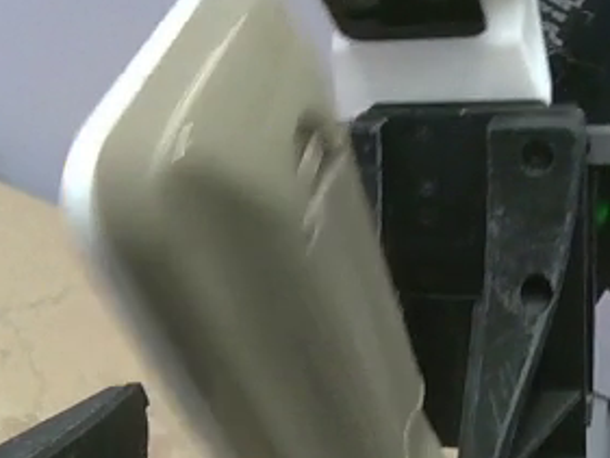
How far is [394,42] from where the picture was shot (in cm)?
22.8

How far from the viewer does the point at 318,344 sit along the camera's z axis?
118 millimetres

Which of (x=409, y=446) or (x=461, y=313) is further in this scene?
(x=461, y=313)

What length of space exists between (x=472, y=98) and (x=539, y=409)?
84 millimetres

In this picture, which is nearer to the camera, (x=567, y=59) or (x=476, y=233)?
(x=476, y=233)

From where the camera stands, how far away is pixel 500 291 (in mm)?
195

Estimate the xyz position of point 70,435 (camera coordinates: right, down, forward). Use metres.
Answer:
(-0.032, 0.029, 0.121)

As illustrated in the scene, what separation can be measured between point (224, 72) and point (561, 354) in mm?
144

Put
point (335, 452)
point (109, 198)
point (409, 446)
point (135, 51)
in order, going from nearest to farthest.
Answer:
point (109, 198) → point (335, 452) → point (409, 446) → point (135, 51)

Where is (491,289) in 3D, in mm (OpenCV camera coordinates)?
(44, 14, 196)

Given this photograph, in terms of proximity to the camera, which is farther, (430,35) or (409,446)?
(430,35)

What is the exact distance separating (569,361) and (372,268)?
0.339 feet

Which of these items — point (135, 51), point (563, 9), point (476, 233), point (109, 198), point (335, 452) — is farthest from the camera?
point (135, 51)

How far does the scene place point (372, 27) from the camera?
224mm

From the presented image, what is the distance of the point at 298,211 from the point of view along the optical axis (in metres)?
0.109

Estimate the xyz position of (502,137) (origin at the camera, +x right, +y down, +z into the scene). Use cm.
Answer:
(4.7, -2.2, 19.9)

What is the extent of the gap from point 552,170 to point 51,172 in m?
0.844

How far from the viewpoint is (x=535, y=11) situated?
223 millimetres

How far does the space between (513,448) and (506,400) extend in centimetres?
1.9

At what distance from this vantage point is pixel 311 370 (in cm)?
11.9

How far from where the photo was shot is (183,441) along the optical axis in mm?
671

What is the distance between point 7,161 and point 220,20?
0.932 m

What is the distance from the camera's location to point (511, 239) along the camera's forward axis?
19.7 cm
